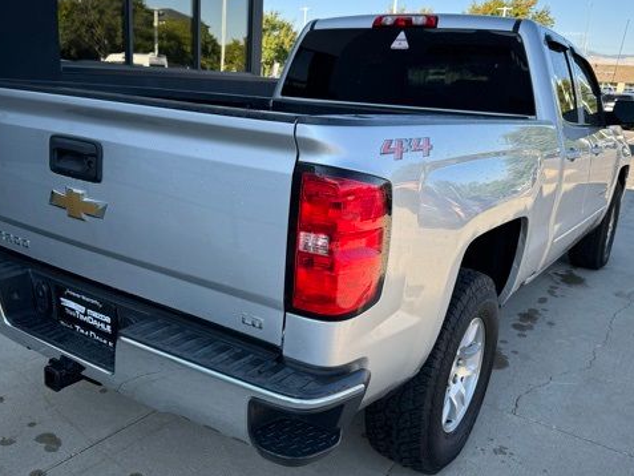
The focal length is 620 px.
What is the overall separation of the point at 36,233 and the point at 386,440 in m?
1.67

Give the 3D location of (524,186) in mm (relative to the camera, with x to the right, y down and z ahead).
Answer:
(965, -238, 2948)

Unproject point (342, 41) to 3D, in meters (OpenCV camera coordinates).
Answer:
(0.16, -1.26, 4.00)

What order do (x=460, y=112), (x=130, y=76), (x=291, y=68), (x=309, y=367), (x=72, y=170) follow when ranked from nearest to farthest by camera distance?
1. (x=309, y=367)
2. (x=72, y=170)
3. (x=460, y=112)
4. (x=291, y=68)
5. (x=130, y=76)

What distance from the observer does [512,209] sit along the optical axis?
2.83 m

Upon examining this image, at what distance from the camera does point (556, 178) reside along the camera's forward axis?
3487mm

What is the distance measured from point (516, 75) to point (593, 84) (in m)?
1.91

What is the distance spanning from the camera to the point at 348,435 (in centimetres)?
301

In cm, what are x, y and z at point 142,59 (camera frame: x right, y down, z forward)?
(-261, -268, 920)

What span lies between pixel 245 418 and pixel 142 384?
43cm

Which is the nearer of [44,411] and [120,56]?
[44,411]

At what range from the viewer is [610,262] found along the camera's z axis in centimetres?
646

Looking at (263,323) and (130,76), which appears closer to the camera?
(263,323)

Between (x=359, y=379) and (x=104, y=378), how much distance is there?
93 centimetres

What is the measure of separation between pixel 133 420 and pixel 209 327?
3.99 feet

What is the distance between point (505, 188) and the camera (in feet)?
8.89

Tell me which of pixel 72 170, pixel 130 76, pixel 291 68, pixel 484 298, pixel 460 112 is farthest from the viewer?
pixel 130 76

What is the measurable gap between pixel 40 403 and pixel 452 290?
2110 mm

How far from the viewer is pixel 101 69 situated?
798 centimetres

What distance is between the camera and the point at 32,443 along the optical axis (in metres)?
2.73

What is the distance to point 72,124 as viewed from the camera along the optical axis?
2199 mm

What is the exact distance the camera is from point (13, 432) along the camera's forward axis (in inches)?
110

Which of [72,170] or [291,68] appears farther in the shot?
[291,68]
